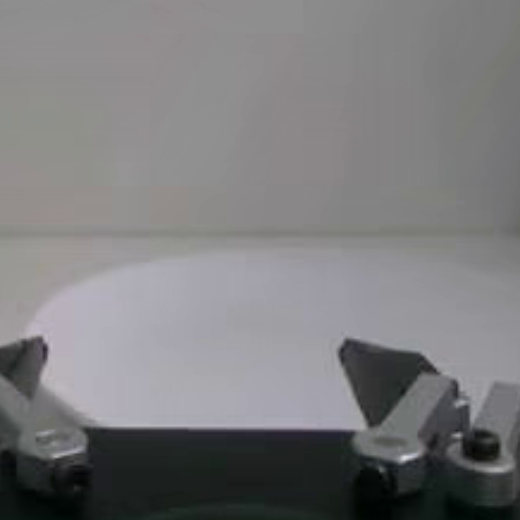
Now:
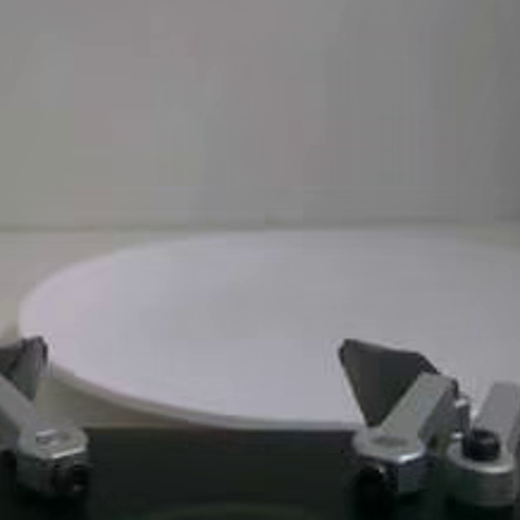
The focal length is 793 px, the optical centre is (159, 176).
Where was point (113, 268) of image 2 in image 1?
[114, 287]
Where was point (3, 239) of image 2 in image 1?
[0, 245]
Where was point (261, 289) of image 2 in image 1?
[259, 308]
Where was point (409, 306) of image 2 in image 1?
[406, 330]
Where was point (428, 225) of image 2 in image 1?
[421, 236]
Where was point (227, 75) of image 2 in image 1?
[226, 84]
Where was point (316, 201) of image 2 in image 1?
[311, 210]
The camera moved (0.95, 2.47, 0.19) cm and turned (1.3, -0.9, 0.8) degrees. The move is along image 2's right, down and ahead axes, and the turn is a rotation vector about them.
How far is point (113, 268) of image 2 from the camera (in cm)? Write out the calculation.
In image 1: (114, 287)
Lens distortion: small
With the camera's turn undone = (114, 287) rotated by (-1.3, 0.9, -0.8) degrees = (128, 306)
Parallax in y = 306 - 268 = 38 px
Pixels from centre = 306 - 176 = 130 px
Depth = (focal length · move down - pixels from centre · move ahead) / parallax = (793 · 2.47 - 130 · 0.19) / 38 = (1958.71 - 24.7) / 38 = 1934.01 / 38 = 50.9 cm
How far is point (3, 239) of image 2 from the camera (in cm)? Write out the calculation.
In image 1: (0, 245)
Lens distortion: small
With the camera's turn undone = (0, 245) rotated by (-1.3, 0.9, -0.8) degrees = (14, 265)
Parallax in y = 265 - 239 = 26 px
Pixels from centre = 265 - 176 = 89 px
Depth = (focal length · move down - pixels from centre · move ahead) / parallax = (793 · 2.47 - 89 · 0.19) / 26 = (1958.71 - 16.91) / 26 = 1941.8 / 26 = 74.7 cm
